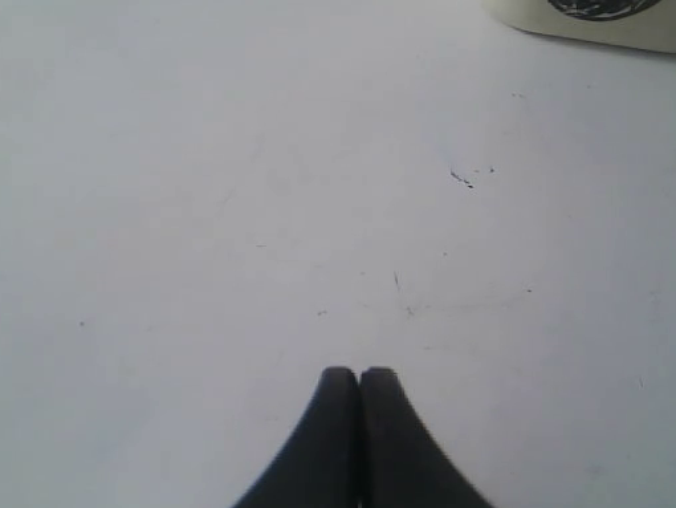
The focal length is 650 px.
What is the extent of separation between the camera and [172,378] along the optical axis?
0.239 m

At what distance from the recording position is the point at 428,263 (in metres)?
0.276

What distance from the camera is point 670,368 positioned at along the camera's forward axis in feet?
0.797

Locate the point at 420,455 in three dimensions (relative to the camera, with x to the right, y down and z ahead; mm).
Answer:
(11, 26, 86)

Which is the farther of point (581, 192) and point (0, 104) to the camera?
point (0, 104)

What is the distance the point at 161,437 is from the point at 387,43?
10.59 inches

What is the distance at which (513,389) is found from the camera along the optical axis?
23.6 cm

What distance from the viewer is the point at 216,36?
1.304ft

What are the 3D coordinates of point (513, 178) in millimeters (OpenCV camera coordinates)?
(84, -36, 312)

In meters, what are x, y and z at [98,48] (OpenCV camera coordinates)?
(-0.141, -0.121, 0.387)

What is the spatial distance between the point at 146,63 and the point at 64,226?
131 millimetres

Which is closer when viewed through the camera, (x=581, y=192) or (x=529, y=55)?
(x=581, y=192)

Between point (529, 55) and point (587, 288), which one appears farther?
point (529, 55)

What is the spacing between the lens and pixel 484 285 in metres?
0.268

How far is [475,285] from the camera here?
0.268m

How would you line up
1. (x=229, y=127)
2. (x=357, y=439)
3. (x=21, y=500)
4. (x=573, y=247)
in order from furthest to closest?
(x=229, y=127) > (x=573, y=247) > (x=21, y=500) > (x=357, y=439)

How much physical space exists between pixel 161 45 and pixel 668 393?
1.061 feet

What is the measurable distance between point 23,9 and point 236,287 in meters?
0.274

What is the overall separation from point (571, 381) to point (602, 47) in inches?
9.32

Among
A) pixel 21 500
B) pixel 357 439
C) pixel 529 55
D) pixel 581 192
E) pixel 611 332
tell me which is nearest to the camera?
pixel 357 439

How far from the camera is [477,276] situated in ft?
0.890

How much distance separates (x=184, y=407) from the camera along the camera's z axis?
0.232m

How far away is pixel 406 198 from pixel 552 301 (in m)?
0.081
